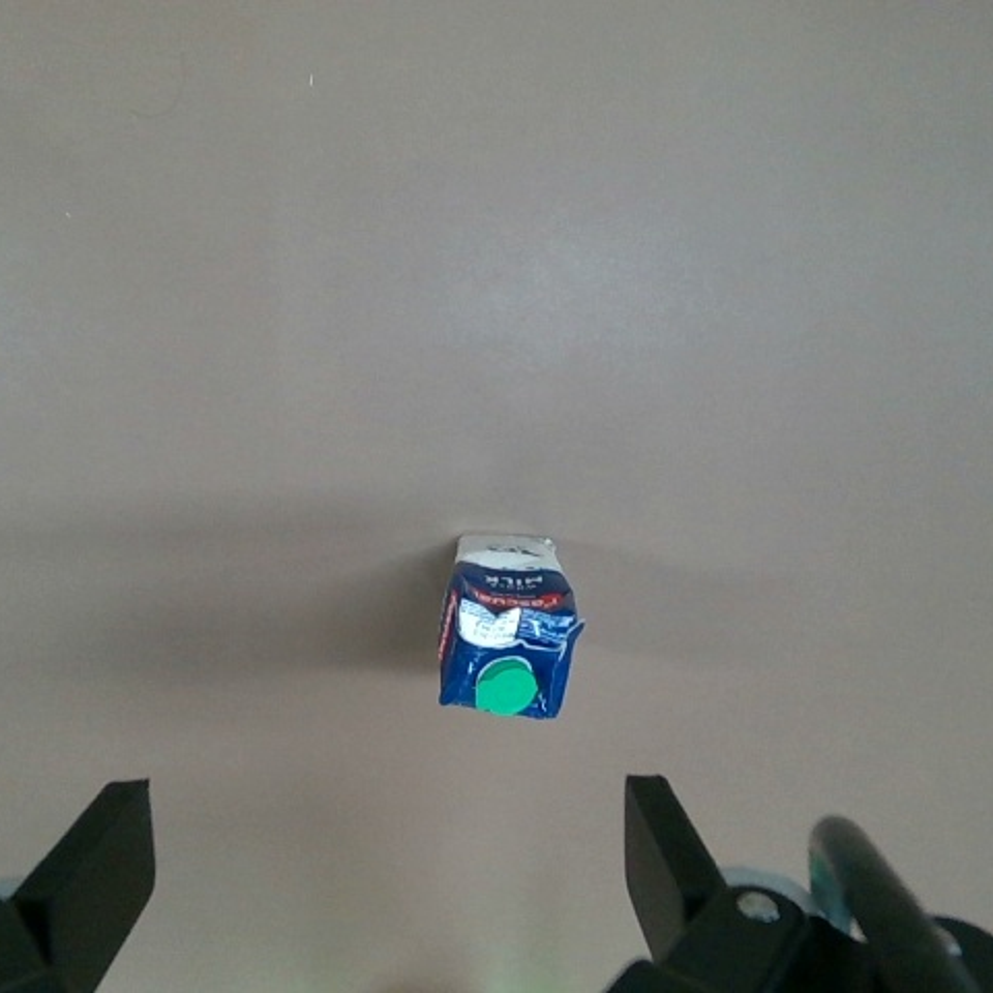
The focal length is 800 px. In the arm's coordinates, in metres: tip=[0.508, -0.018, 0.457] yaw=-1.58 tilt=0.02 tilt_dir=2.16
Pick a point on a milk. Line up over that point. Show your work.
Milk: at (503, 642)
Going straight down, the gripper lands at: (431, 501)
Gap right in the image ≈ 0.041 m
Gap up in the image ≈ -0.050 m
Image right, in the arm's axes = (cos(yaw), sin(yaw)) = (cos(-1.58), sin(-1.58)) = (-0.009, -1.000)
Image up, in the arm's axes = (-sin(yaw), cos(yaw)) = (1.000, -0.009)
Move = gap right × image right + gap up × image up = 0.041 × (-0.009, -1.000) + (-0.050) × (1.000, -0.009) = (-0.050, -0.041) m
Target = tip + move = (0.508, -0.018) + (-0.050, -0.041) = (0.458, -0.059) m
Length of the move = √((-0.050)² + (-0.041)²) = 0.065 m
Lined up already (within 0.02 m)? 0.065 ≥ 0.02, so no
